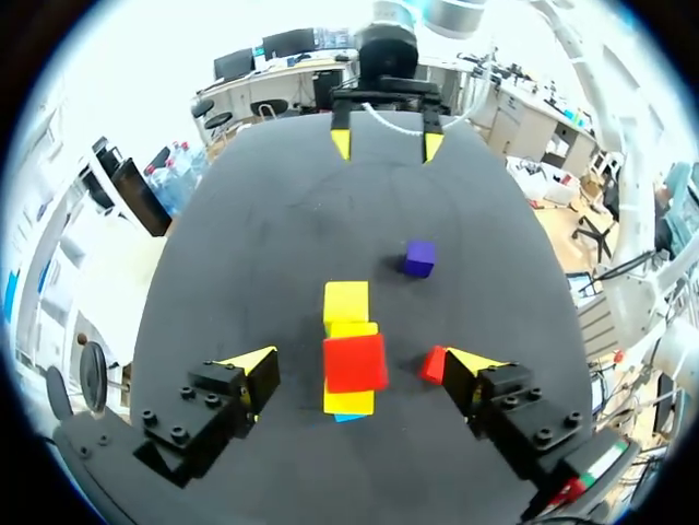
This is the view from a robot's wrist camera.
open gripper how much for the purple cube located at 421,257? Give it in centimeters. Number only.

3.4

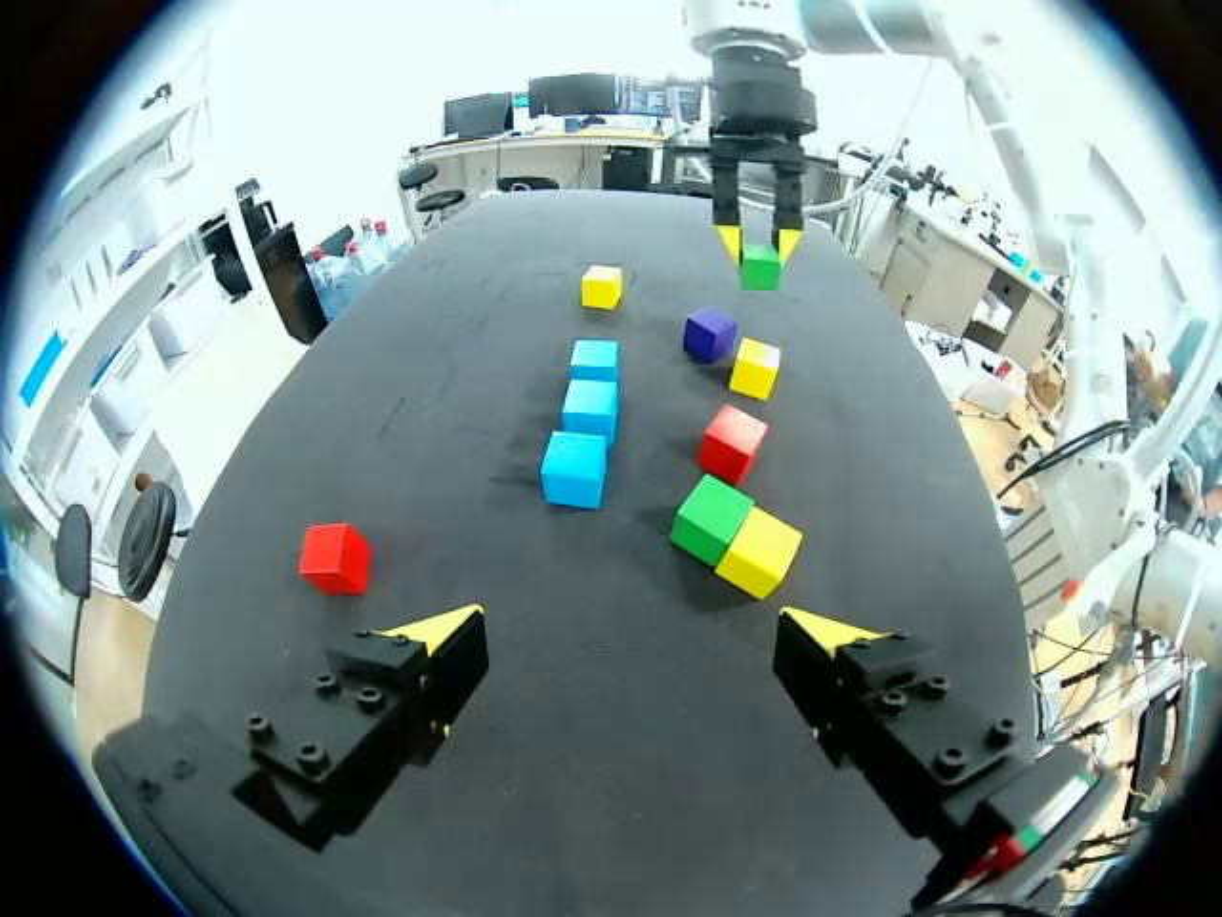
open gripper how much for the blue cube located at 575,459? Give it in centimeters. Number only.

3.2

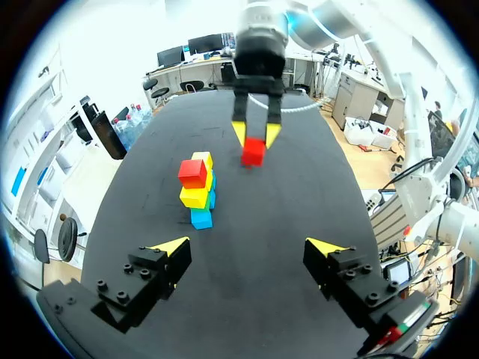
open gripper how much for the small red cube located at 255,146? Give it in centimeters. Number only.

3.0

